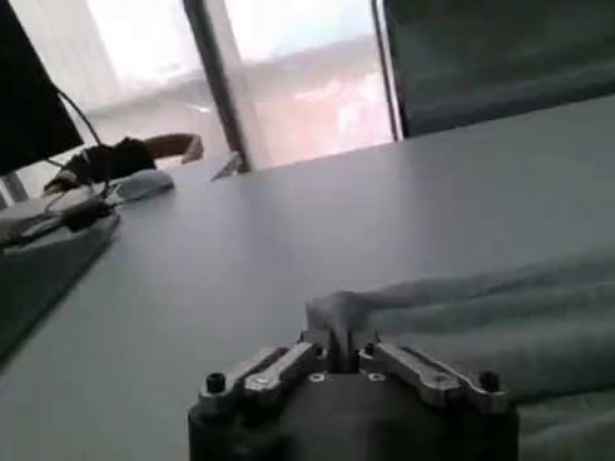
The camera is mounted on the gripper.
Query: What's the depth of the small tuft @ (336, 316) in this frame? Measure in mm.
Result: 232
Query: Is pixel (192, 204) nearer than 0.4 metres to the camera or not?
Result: No
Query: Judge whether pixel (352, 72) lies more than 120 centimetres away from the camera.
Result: Yes
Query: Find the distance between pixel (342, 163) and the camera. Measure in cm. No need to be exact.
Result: 60
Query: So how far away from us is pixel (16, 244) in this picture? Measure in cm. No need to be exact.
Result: 64
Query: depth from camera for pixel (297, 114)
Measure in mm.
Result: 1759
